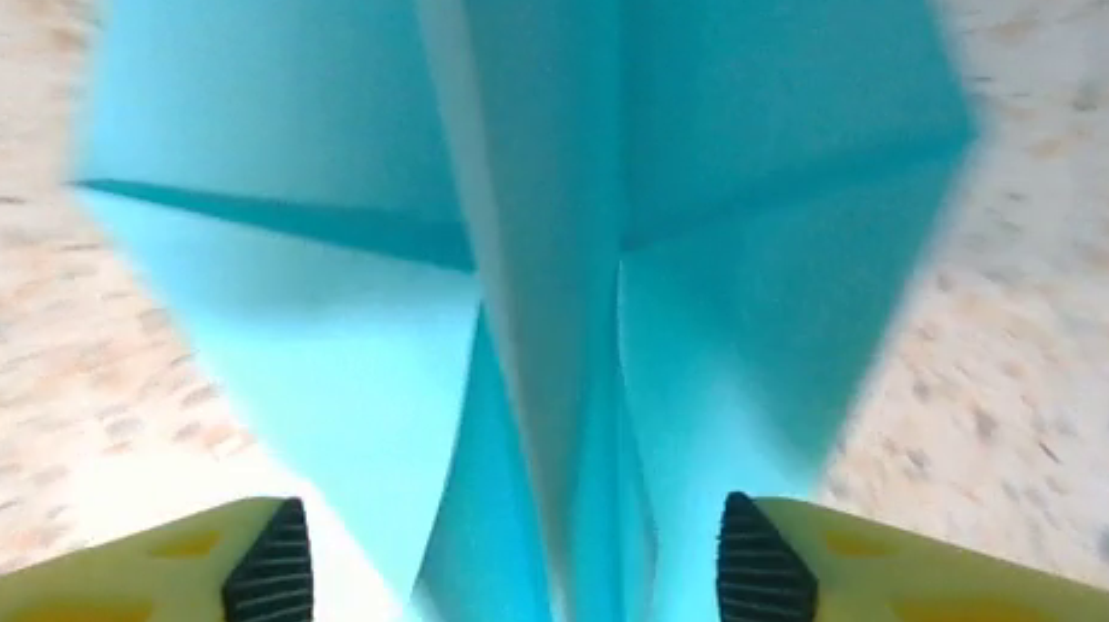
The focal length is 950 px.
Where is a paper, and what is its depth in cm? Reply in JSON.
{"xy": [529, 124], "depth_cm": 11.8}
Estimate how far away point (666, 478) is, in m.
0.124
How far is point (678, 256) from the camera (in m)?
0.119
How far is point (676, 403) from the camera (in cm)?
12.3
